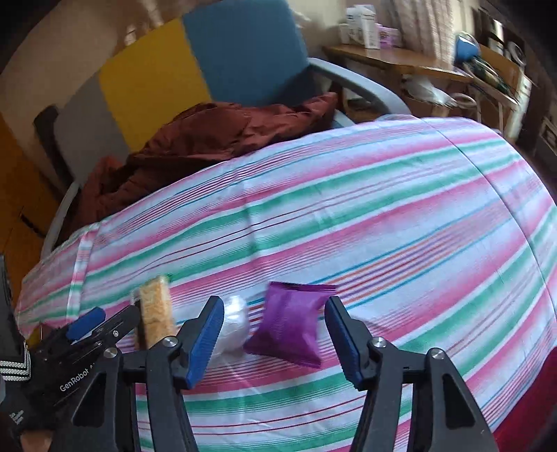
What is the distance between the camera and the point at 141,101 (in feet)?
1.739

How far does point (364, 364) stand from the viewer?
0.059m

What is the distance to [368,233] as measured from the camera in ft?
0.600

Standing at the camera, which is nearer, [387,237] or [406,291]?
[406,291]

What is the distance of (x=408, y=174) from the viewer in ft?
0.677

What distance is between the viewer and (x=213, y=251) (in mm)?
213

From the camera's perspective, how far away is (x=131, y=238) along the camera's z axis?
25.6 cm

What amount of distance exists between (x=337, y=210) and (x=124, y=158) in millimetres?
873

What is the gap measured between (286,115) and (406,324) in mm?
386

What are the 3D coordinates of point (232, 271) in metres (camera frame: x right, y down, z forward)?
(-0.038, 0.027, 0.197)

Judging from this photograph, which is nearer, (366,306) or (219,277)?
(366,306)

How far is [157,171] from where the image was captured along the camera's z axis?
13.79 inches

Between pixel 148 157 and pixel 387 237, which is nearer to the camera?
pixel 387 237

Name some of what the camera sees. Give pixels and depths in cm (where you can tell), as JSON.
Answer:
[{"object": "cracker packet", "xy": [156, 309], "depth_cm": 17.3}, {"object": "white ball", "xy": [235, 325], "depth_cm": 14.5}, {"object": "purple packet", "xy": [292, 323], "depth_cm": 13.3}, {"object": "cluttered wooden desk", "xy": [411, 62]}]

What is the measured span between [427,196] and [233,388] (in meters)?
0.267

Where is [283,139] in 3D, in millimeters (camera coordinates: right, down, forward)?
(18, -179, 340)

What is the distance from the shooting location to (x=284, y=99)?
0.644 m

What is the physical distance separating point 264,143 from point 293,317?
26.5 cm
